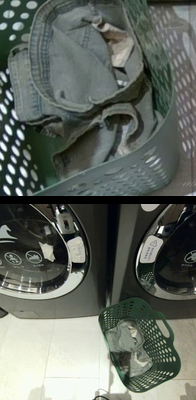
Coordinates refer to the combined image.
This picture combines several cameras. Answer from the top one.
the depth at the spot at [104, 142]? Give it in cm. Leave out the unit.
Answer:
68.9
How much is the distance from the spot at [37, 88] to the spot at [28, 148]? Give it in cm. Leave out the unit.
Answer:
9.6
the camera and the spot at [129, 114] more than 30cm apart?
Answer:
yes
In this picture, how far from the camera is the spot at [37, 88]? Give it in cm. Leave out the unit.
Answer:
69.4
